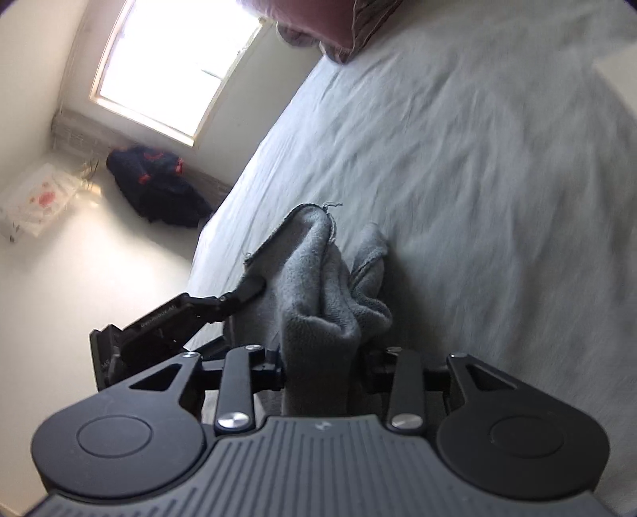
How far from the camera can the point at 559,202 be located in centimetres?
13.7

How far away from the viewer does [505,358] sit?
0.136 m

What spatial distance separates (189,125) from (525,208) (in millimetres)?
2749

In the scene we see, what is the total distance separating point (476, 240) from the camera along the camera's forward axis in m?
0.189

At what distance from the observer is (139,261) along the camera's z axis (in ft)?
6.663

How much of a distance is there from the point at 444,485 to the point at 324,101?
0.848m

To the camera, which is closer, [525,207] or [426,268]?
[525,207]

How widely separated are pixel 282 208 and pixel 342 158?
0.689ft

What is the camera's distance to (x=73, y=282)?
1.518m

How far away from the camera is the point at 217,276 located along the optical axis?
0.947m

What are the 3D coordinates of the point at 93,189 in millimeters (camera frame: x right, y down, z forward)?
(-2074, -677, 2023)

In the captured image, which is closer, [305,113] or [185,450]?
[185,450]

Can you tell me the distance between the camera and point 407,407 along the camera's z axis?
6.3cm

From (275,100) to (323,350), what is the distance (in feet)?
7.879

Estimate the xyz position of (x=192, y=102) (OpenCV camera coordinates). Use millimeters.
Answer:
(-1119, -1410, 2101)

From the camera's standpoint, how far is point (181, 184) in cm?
223.4

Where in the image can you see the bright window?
[174, 64]

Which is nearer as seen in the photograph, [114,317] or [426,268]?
[426,268]
